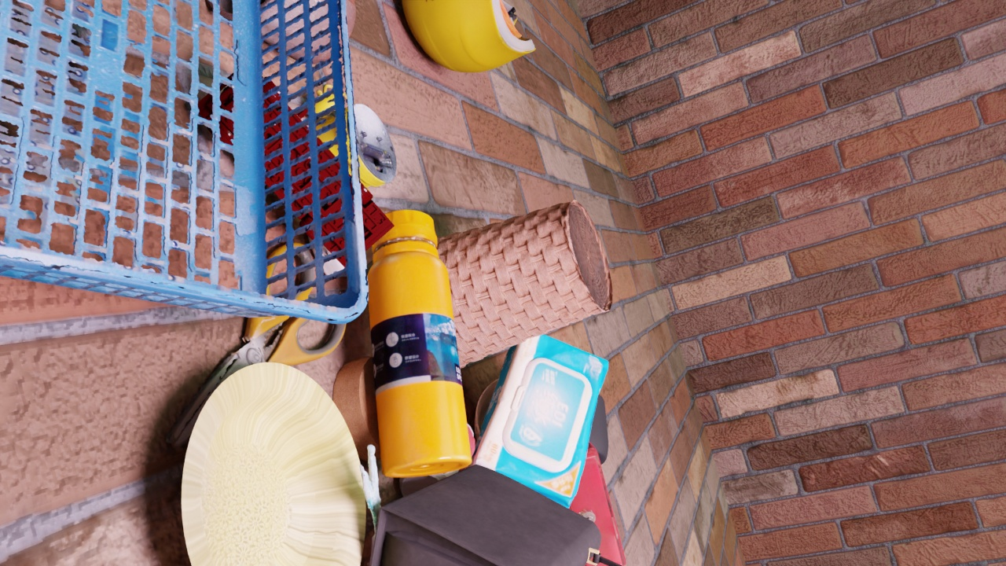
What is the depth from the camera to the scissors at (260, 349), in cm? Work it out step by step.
Edges: (166, 439), (345, 325)
True span across the view ≈ 16.0 cm
Span in the image = √((345 - 166)² + (439 - 325)²) = 212 px
Focal length ≈ 720 px
Depth = focal length · true span / span in the image = 720 · 16.0 / 212 = 54.3 cm
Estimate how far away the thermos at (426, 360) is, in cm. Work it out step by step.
Edges: (394, 210), (429, 476)
True span across the view ≈ 24.2 cm
Span in the image = √((429 - 394)² + (476 - 210)²) = 268 px
Depth = focal length · true span / span in the image = 720 · 24.2 / 268 = 65.0 cm
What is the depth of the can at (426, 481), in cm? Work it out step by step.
Edges: (401, 496), (475, 438)
True span across the view ≈ 9.2 cm
Span in the image = √((475 - 401)² + (496 - 438)²) = 94 px
Depth = focal length · true span / span in the image = 720 · 9.2 / 94 = 70.5 cm
